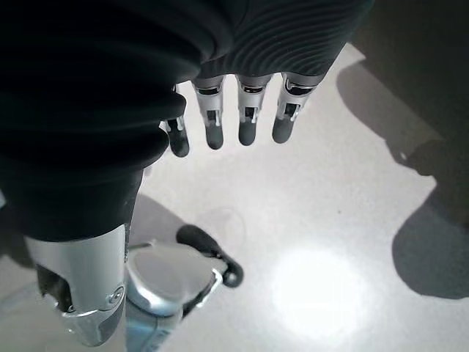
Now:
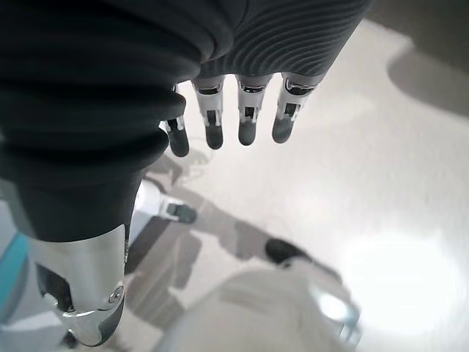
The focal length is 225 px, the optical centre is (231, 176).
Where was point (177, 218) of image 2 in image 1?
hidden
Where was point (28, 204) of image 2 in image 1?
on the gripper
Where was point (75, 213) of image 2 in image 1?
on the gripper
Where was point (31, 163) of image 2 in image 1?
on the gripper
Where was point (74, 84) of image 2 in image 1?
on the gripper
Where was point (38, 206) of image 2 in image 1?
on the gripper
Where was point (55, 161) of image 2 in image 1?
on the gripper
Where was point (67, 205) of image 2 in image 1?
on the gripper
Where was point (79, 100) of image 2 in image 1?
on the gripper
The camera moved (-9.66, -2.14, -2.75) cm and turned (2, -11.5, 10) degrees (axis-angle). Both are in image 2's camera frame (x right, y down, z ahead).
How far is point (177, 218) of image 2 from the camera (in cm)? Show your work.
In image 1: hidden, so can't triangulate
Depth ~ 60.6 cm
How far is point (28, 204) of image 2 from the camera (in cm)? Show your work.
In image 1: it moves with the camera, so can't triangulate
Depth ~ 4.6 cm
